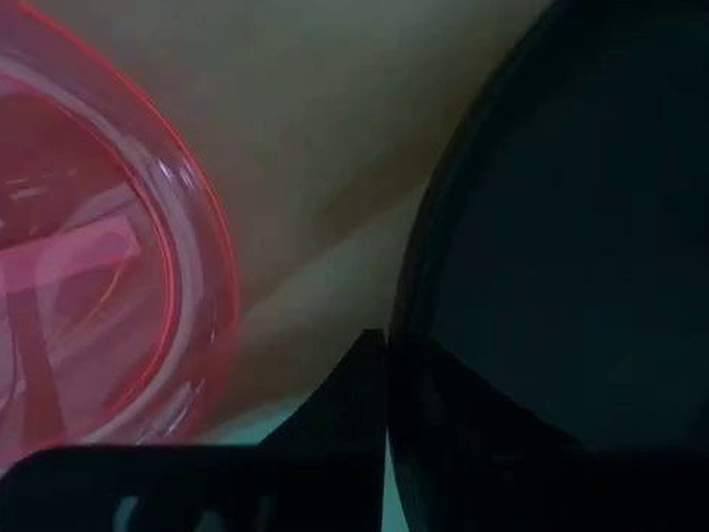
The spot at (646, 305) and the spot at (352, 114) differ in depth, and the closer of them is the spot at (352, 114).
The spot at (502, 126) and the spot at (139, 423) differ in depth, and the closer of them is the spot at (502, 126).
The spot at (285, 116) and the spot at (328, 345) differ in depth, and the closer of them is the spot at (285, 116).
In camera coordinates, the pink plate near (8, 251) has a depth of 5.2 inches.
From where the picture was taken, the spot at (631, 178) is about 5.6 inches away.
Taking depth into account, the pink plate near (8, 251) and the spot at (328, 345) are 3.9 inches apart.
